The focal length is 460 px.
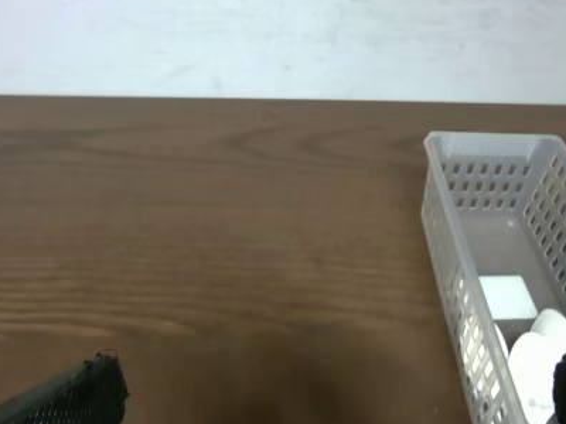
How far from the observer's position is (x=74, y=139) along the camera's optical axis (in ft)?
1.776

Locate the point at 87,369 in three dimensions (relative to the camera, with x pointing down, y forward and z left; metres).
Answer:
(0.029, 0.089, 0.036)

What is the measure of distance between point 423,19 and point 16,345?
50.9cm

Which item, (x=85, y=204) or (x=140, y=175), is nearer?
(x=85, y=204)

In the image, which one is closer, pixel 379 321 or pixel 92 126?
pixel 379 321

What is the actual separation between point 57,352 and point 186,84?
359mm

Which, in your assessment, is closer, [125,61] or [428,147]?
[428,147]

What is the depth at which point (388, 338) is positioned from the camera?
0.347m

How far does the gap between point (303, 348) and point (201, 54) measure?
1.248ft

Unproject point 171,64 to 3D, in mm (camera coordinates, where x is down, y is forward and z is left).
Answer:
(-178, 574, 132)

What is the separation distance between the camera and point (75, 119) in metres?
0.570

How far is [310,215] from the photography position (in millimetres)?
447

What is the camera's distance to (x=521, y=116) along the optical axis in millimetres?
577

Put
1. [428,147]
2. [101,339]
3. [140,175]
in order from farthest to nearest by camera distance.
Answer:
[140,175], [428,147], [101,339]

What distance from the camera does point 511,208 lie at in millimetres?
429

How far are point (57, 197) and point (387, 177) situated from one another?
13.06 inches

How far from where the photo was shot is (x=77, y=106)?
23.26 inches

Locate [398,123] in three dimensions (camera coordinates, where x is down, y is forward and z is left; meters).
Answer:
(-0.110, 0.562, -0.144)

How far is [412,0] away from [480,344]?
15.88 inches

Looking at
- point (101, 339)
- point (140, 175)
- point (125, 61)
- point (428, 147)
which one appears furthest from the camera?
point (125, 61)

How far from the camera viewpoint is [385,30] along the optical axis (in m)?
0.532

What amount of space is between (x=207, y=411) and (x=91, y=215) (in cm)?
23.0

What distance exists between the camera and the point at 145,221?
1.461 feet
